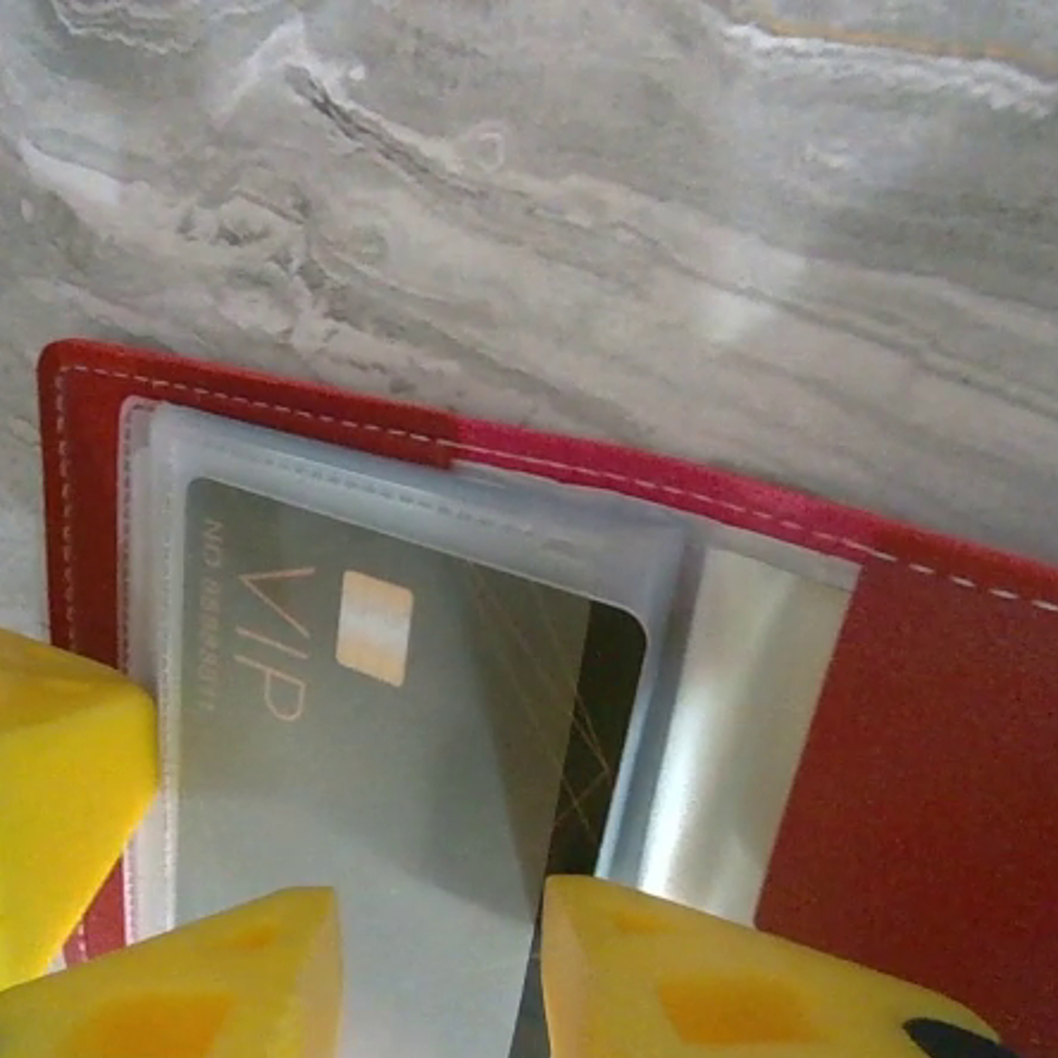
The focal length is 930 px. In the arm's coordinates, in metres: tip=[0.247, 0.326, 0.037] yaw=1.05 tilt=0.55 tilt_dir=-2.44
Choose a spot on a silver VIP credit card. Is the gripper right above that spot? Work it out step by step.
Silver VIP credit card: pixel (382, 763)
Spot straight below the gripper: (484, 878)
Error right in the picture ≈ -0.012 m
Error up in the picture ≈ 0.011 m
Picture right, in the arm's axes = (cos(yaw), sin(yaw)) = (cos(1.05), sin(1.05)) = (0.498, 0.867)
Picture up, in the arm's axes = (-sin(yaw), cos(yaw)) = (-0.867, 0.498)
Move = error right × picture right + error up × picture up = -0.012 × (0.498, 0.867) + 0.011 × (-0.867, 0.498) = (-0.016, -0.005) m
New position = tip + move = (0.247, 0.326) + (-0.016, -0.005) = (0.231, 0.321) m
Distance to move = √((-0.016)² + (-0.005)²) = 0.017 m
Lined up (within 0.02 m)? 0.017 < 0.02, so yes
